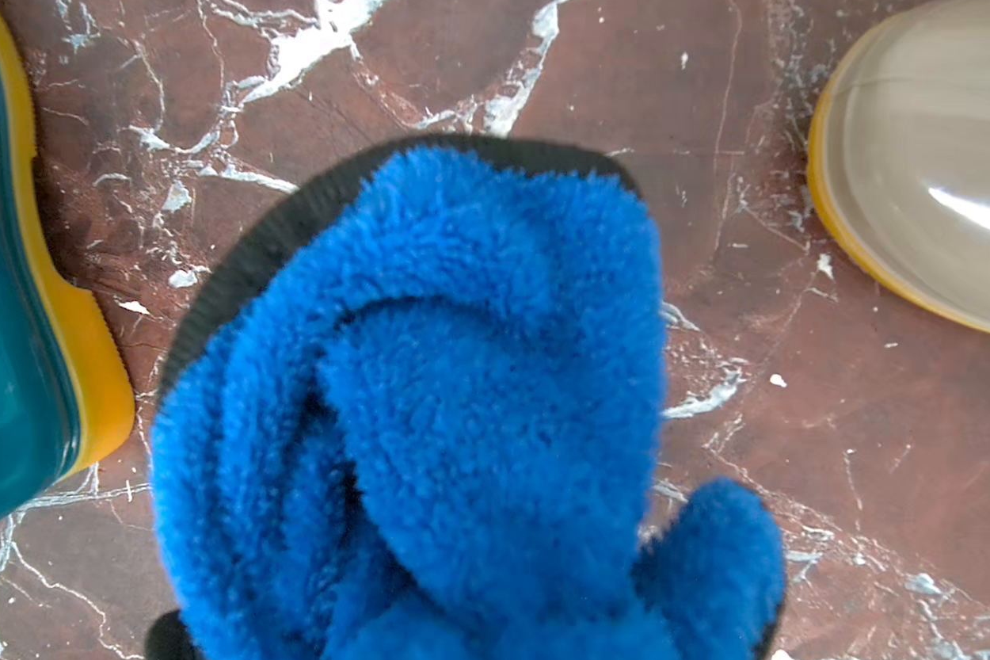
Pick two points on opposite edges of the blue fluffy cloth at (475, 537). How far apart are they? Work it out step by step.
Real size ≈ 6.2 cm
Endpoints: (200, 648), (654, 465)
Apparent size = √((654 − 200)² + (648 − 465)²) = 489 px
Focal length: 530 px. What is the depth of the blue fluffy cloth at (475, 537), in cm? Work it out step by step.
Distance from the camera = focal length × real size / apparent size = 530 × 6.2 / 489 = 6.7 cm
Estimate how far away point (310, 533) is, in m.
0.071
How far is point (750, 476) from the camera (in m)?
0.200
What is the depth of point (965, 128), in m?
0.140
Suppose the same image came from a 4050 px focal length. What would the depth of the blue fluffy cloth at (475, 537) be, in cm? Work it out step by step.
Distance from the camera = focal length × real size / apparent size = 4050 × 6.2 / 489 = 51.3 cm
